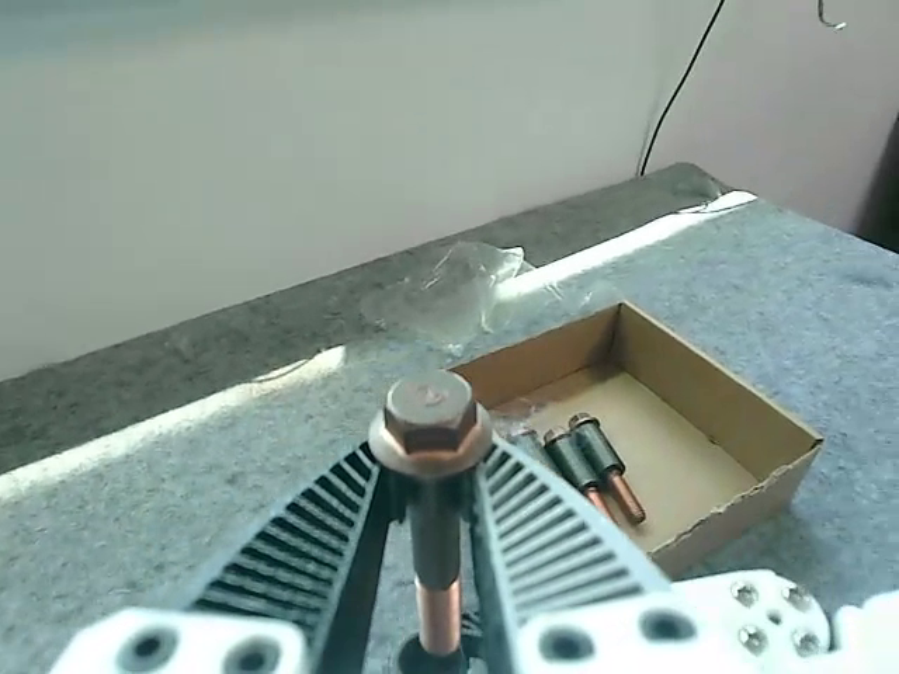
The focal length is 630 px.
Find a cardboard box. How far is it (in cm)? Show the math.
Position in the image: (717, 457)
Opposite edges: (553, 330), (760, 520)
Span in the image = sqrt((760 - 553)^2 + (520 - 330)^2) = 281 px
Real span: about 16.0 cm
Depth = focal length * real span / span in the image = 630 * 16.0 / 281 = 35.9 cm
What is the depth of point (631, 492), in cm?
35.2
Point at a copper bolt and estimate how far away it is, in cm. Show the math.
Position in the image: (625, 497)
Opposite edges: (608, 471), (641, 521)
Span in the image = sqrt((641 - 608)^2 + (521 - 471)^2) = 60 px
Real span: about 3.2 cm
Depth = focal length * real span / span in the image = 630 * 3.2 / 60 = 33.6 cm
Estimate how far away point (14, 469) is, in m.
0.380
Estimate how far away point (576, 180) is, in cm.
66.7
